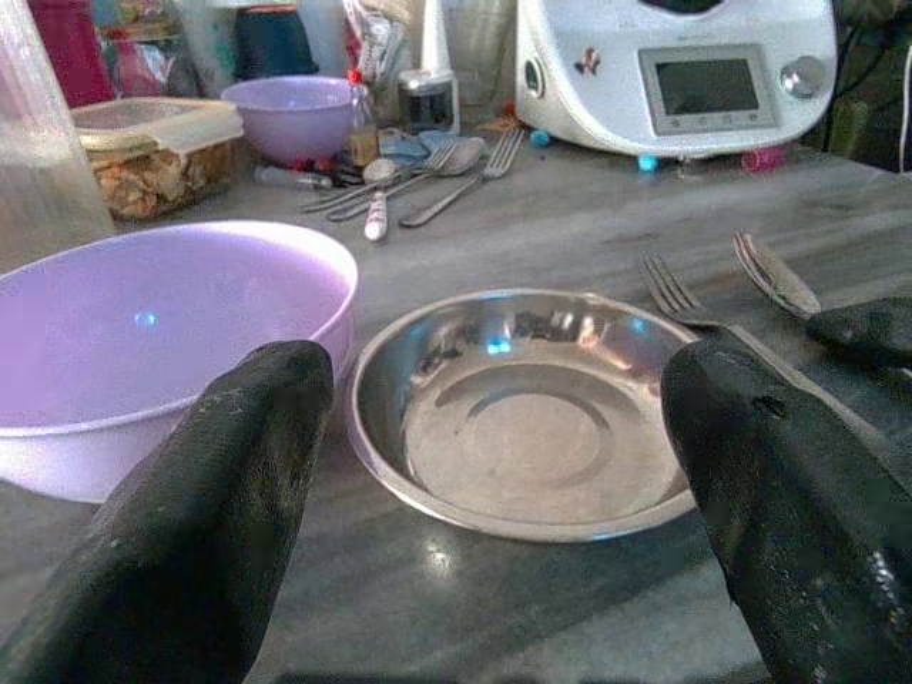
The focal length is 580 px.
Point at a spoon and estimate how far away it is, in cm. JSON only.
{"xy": [466, 153], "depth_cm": 54.1}
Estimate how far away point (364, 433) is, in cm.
19.3
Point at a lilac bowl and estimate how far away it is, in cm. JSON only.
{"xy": [121, 324], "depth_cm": 23.6}
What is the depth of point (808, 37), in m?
0.531
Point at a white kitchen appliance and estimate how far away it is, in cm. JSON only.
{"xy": [634, 77], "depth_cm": 50.3}
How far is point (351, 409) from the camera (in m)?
0.202
